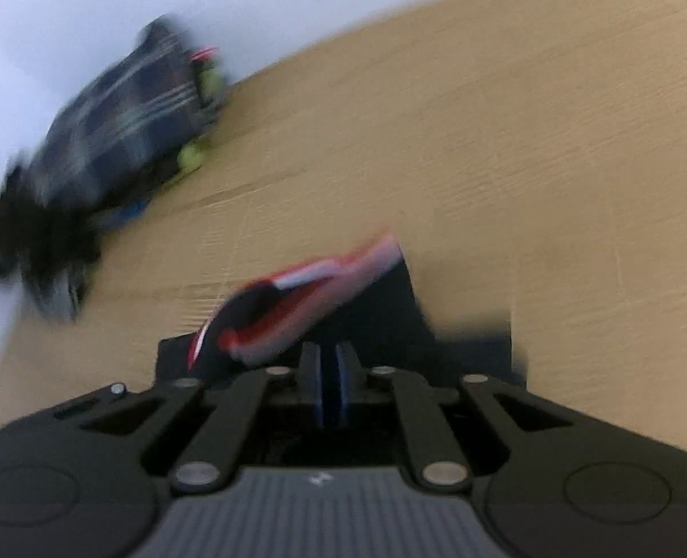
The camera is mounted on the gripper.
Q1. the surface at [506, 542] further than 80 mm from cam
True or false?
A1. false

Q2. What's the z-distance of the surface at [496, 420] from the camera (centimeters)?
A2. 7.6 cm

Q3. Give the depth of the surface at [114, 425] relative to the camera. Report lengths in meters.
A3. 0.069 m

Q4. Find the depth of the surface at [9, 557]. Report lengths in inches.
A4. 1.3 in

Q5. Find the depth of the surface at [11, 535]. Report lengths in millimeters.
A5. 37 mm

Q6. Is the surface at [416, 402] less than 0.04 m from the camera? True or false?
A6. false

